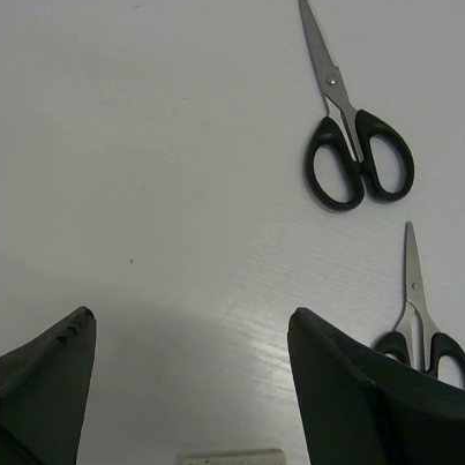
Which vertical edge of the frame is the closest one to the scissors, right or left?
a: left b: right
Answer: b
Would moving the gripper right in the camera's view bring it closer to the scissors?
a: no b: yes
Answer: b
